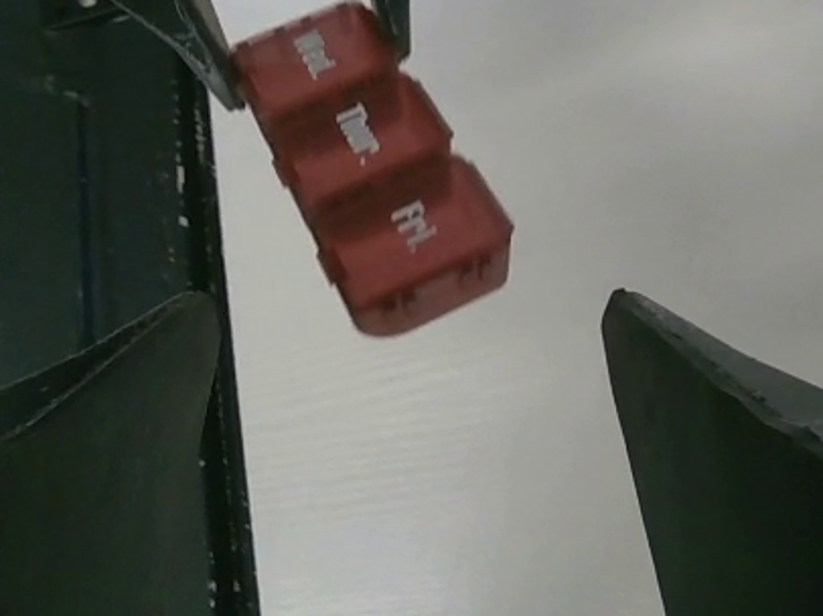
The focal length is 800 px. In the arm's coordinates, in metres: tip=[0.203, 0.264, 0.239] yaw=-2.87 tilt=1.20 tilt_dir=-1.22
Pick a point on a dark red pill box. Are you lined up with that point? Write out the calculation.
Dark red pill box: pixel (416, 250)
Where the gripper would land if it went straight down: (431, 330)
Gap right in the image ≈ -0.002 m
Gap up in the image ≈ 0.016 m
Image right, in the arm's axes = (cos(yaw), sin(yaw)) = (cos(-2.87), sin(-2.87)) = (-0.963, -0.268)
Image up, in the arm's axes = (-sin(yaw), cos(yaw)) = (0.268, -0.963)
Move = gap right * image right + gap up * image up = -0.002 * (-0.963, -0.268) + 0.016 * (0.268, -0.963) = (0.006, -0.015) m
Target = tip + move = (0.203, 0.264) + (0.006, -0.015) = (0.209, 0.249) m
Distance to move = sqrt(0.006^2 + (-0.015)^2) = 0.016 m
Lined up (within 0.02 m)? 0.016 < 0.02, so yes
